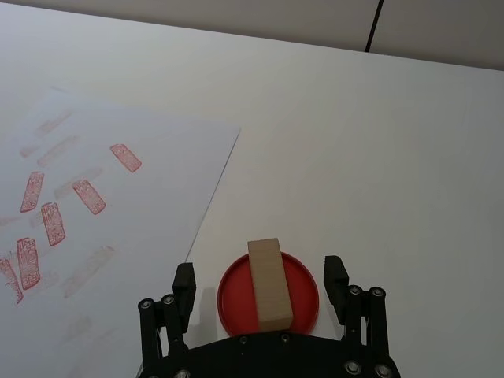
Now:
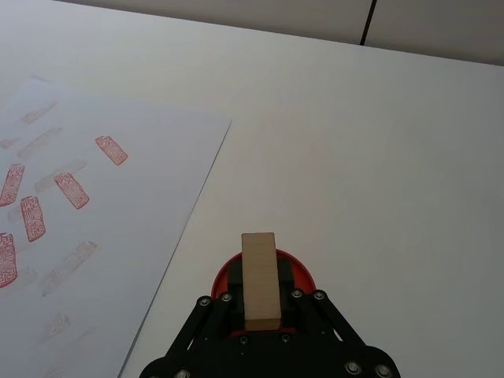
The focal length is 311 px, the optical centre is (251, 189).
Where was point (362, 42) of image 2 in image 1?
[367, 49]
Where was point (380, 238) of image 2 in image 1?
[386, 241]
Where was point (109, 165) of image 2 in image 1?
[124, 172]
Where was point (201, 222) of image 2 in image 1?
[213, 227]
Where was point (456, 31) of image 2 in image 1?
[459, 37]
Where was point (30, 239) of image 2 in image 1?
[51, 244]
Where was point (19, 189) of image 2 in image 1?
[39, 196]
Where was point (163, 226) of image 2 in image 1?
[177, 231]
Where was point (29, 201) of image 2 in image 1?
[49, 207]
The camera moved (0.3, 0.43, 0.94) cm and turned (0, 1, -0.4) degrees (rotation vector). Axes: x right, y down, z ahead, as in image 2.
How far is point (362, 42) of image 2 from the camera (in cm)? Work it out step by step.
In image 1: (367, 49)
Lens distortion: small
Without the rotation = (367, 49) rotated by (0, -1, 0.4) degrees = (362, 51)
Shift in y = 51 − 42 = 9 px, too small to triangulate
Estimated depth ≈ 32.9 cm
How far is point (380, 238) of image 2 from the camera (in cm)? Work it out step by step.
In image 1: (386, 241)
Lens distortion: small
Without the rotation = (386, 241) rotated by (0, -1, 0.4) degrees = (379, 242)
Shift in y = 242 − 238 = 4 px, too small to triangulate
Estimated depth ≈ 21.2 cm
